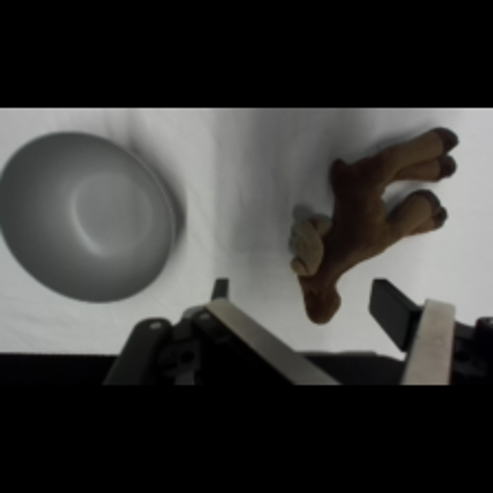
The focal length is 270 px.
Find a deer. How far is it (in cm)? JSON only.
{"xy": [368, 214], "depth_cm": 27.4}
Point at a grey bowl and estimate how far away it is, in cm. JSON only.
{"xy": [82, 214], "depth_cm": 31.5}
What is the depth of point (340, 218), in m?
0.288
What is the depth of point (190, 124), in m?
0.289
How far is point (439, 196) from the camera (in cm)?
31.1
